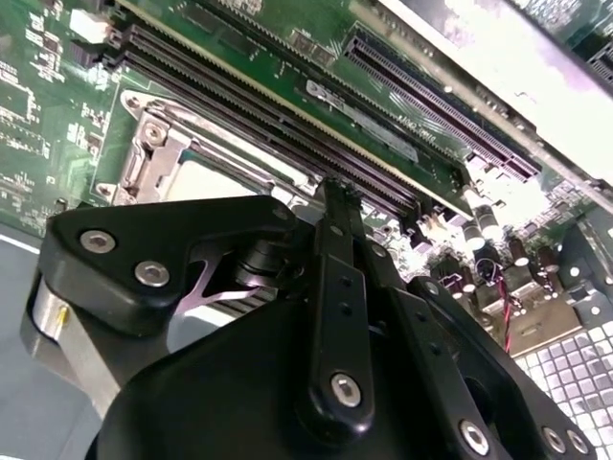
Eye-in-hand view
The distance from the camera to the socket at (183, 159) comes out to 16.1 centimetres.
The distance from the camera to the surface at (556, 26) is 11.8 centimetres.
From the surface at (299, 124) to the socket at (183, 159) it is 5.3 centimetres.
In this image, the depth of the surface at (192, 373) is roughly 6.1 centimetres.
